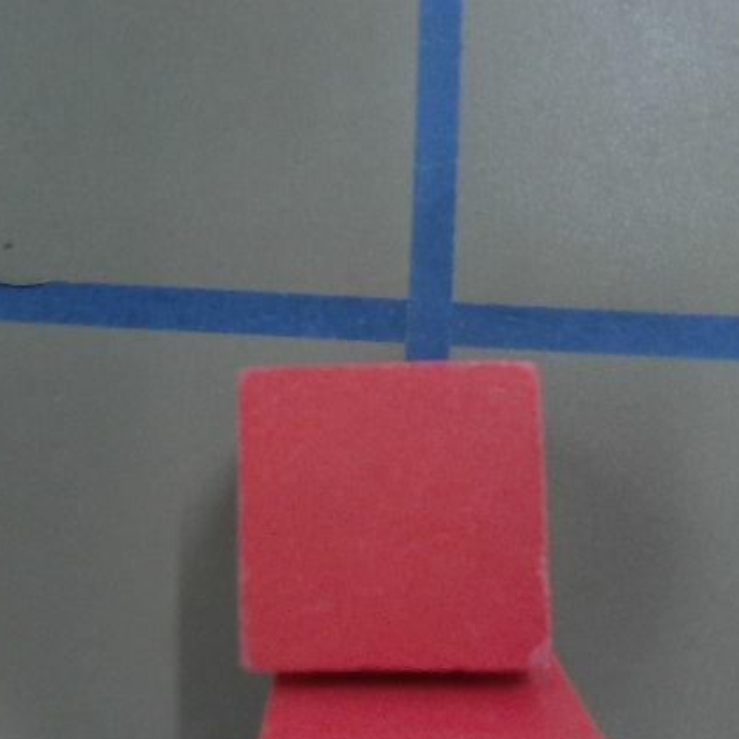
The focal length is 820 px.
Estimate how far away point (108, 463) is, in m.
0.186
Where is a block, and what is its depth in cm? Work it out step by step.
Pixel: (392, 477)
Edges: (395, 364), (395, 670)
Size in the image = 670 - 364 = 306 px
Actual size ≈ 5.0 cm
Depth = focal length × actual size / size in the image = 820 × 5.0 / 306 = 13.4 cm
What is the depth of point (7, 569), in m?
0.186
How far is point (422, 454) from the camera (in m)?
0.134
